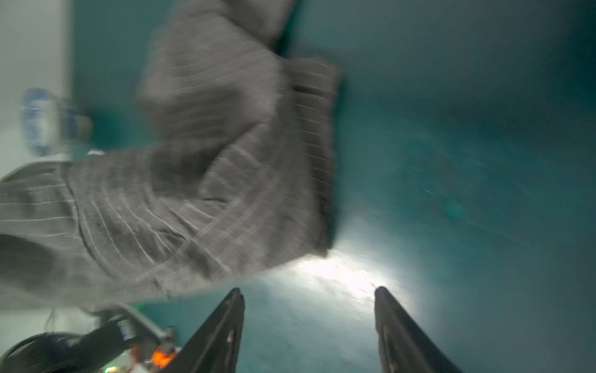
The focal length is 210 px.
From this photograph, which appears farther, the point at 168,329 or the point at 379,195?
the point at 168,329

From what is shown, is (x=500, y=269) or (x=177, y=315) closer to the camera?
(x=500, y=269)

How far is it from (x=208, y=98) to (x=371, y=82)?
17.3cm

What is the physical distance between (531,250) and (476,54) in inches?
6.29

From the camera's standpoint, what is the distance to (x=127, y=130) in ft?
1.299

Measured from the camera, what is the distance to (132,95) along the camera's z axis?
382 millimetres

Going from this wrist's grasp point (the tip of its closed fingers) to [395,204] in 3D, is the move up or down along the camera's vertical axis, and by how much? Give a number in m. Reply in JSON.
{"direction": "up", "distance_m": 0.029}

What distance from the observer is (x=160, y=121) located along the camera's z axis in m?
0.245

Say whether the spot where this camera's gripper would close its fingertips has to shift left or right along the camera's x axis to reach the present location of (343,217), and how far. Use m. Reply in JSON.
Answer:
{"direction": "right", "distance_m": 0.047}

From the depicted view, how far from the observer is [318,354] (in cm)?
25.9

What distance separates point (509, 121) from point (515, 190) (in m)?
0.053

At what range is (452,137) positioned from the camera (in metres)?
0.188

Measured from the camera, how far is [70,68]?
1.551 feet

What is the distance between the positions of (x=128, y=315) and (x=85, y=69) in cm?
48.9

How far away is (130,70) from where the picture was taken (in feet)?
1.244

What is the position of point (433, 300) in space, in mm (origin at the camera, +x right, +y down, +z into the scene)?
(127, 107, 203)

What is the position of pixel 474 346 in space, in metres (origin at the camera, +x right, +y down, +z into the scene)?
(0.158, 0.141, 0.191)

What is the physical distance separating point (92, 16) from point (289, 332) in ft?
2.166

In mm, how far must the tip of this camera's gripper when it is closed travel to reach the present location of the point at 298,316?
204

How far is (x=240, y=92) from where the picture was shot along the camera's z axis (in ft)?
0.715

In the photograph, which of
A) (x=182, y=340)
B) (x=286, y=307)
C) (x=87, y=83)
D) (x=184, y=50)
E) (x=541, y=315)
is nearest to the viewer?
(x=541, y=315)

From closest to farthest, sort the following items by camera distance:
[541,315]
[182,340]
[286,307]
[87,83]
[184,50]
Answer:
[541,315] → [184,50] → [286,307] → [182,340] → [87,83]

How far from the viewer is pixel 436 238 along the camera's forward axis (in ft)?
0.650

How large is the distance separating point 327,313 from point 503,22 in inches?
12.24

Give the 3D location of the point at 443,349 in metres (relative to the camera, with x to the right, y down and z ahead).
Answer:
(0.136, 0.151, 0.202)

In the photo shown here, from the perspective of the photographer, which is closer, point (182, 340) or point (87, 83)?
point (182, 340)

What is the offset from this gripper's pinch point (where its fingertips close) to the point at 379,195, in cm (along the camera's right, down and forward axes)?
(8.1, -3.7, 12.2)
